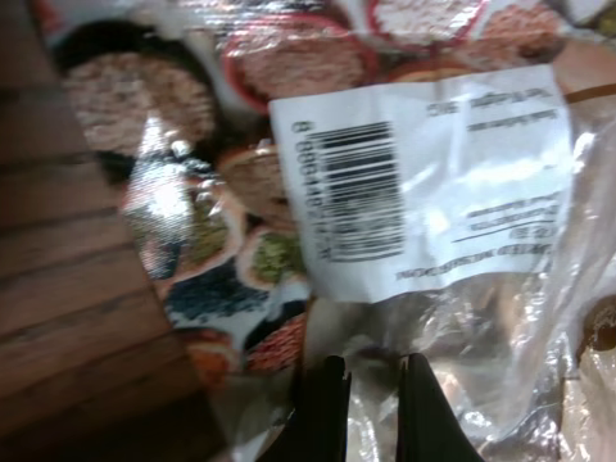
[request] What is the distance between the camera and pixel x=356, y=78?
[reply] 6.1 cm
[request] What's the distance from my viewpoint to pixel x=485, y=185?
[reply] 6.5 cm
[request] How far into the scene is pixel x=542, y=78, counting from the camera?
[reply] 6.4 cm
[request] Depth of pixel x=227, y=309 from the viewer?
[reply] 7.8 cm
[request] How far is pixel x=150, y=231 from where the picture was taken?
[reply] 6.6 cm
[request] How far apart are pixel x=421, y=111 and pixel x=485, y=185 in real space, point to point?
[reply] 1.6 cm
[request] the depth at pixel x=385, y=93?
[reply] 6.1 cm
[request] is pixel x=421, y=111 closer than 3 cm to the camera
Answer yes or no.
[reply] no
